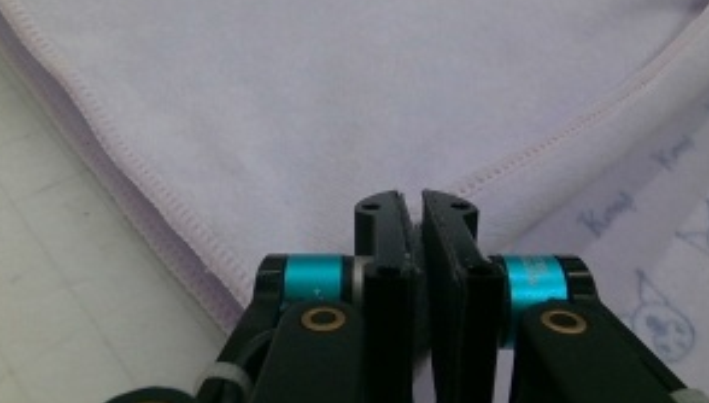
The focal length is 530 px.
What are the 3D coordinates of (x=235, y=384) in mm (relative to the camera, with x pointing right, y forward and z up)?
(-15, 65, -23)

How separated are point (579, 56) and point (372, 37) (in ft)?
0.309

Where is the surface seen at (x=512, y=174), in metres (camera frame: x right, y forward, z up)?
(0.045, 0.150, 0.008)

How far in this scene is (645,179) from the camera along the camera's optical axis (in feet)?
0.645

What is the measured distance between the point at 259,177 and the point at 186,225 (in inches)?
1.63

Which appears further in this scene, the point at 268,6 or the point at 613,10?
the point at 613,10

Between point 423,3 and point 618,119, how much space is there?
10.1cm

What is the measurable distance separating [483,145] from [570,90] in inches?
2.25

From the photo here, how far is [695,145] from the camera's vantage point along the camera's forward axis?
0.215 m

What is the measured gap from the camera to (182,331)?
13.4 cm

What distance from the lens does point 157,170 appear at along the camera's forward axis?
5.61 inches

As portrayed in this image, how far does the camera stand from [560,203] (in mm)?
162

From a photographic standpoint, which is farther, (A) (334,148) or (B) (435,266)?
(A) (334,148)

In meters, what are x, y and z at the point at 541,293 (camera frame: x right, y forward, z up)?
(0.029, 0.080, -0.014)

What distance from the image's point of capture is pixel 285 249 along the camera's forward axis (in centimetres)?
13.4

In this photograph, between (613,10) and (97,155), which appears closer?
(97,155)

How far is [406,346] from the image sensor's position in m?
0.079

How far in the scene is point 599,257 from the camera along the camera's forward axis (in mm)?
168

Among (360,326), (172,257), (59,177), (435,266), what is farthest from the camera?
(59,177)

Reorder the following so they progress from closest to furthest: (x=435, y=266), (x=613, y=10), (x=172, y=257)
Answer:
(x=435, y=266), (x=172, y=257), (x=613, y=10)

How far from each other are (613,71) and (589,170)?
0.089 meters

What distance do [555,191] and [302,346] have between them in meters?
0.113

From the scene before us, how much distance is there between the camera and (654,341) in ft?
0.494
